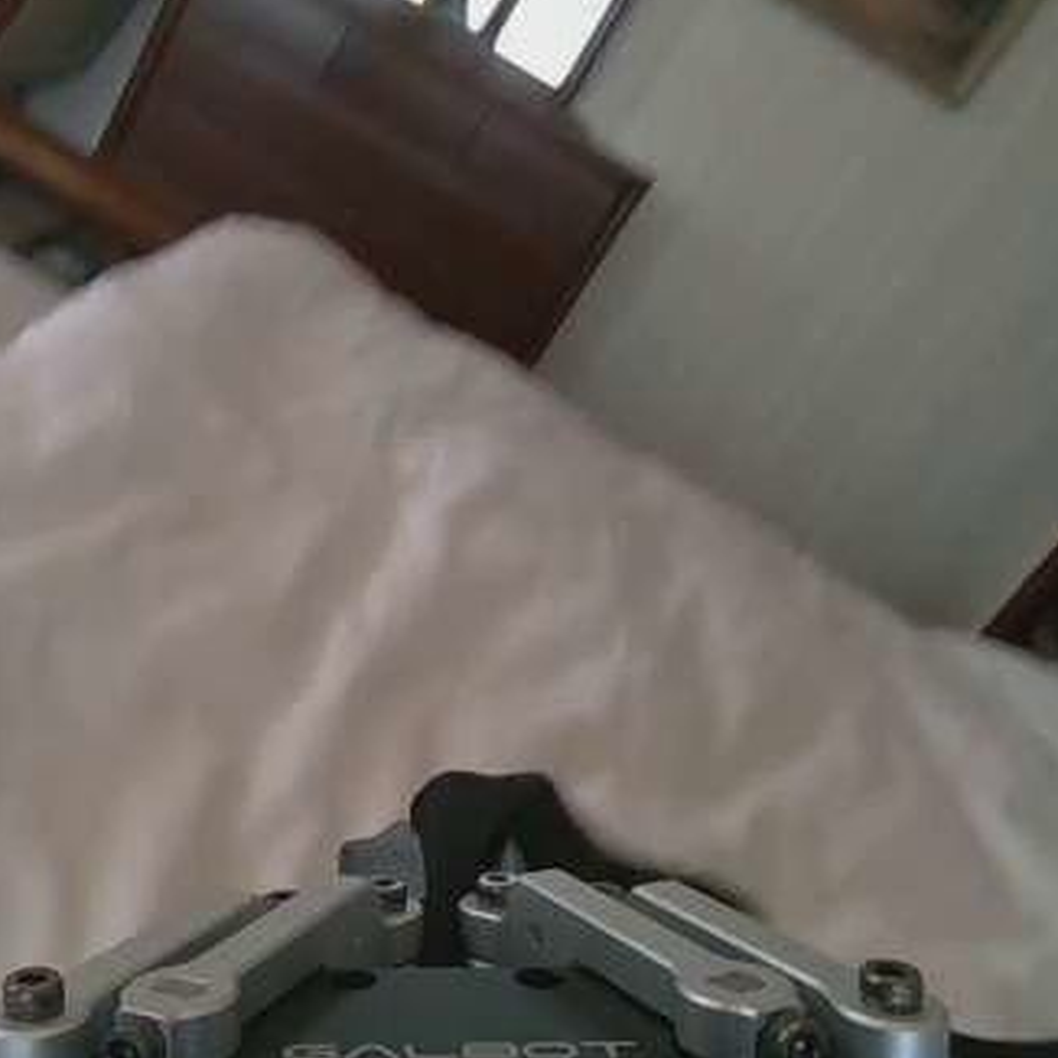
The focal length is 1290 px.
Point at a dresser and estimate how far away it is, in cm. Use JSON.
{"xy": [291, 92], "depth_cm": 285.4}
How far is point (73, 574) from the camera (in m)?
0.595
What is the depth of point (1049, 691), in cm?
149.4
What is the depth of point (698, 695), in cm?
91.6
